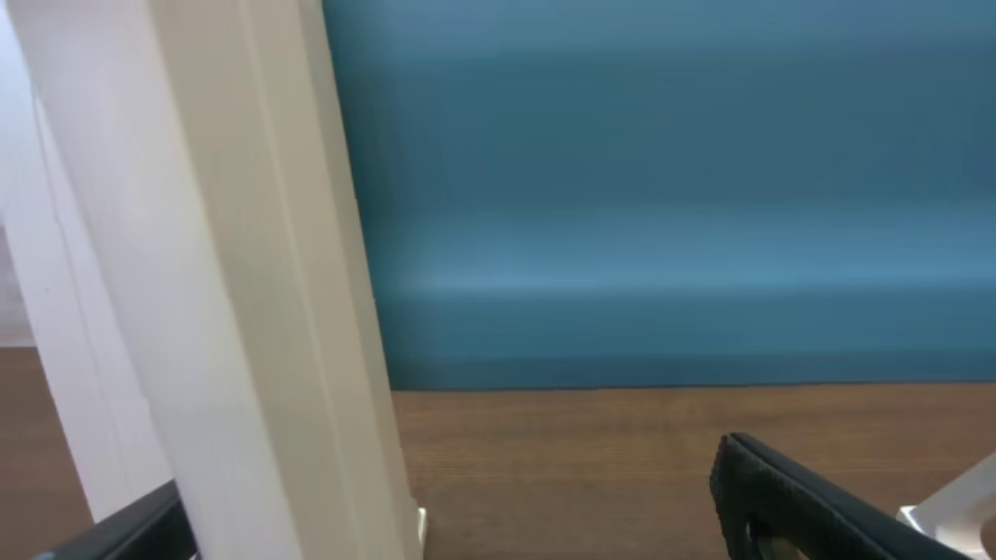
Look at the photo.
1. Would you need to slide right to line up with the white leg at (950, 518)? (Y/N)
Y.
2. up/down in my cam frame to face the white leg at (950, 518)
Down.
